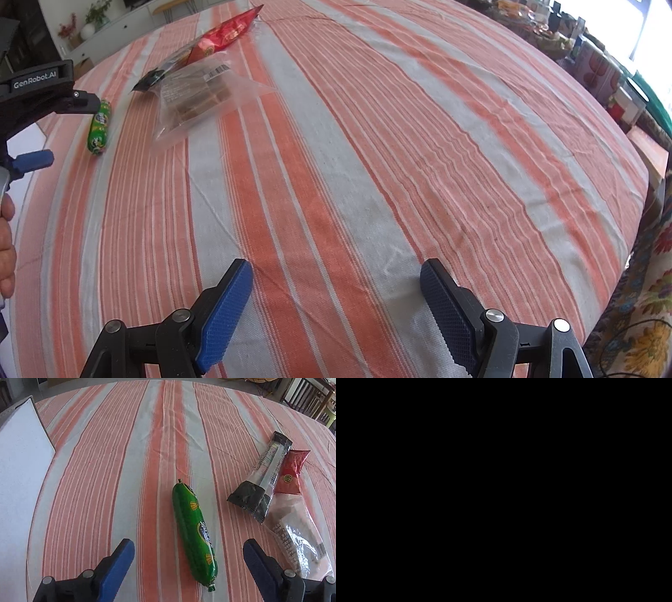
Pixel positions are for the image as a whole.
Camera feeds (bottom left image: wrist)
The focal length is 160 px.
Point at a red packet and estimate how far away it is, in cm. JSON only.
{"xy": [290, 472], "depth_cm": 17.7}
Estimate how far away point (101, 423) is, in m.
0.21
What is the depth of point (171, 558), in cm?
13.5
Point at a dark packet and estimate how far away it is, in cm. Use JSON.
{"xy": [262, 480], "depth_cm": 16.7}
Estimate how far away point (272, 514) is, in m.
0.16
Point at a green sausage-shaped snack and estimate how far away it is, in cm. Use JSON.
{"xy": [195, 536], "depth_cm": 12.6}
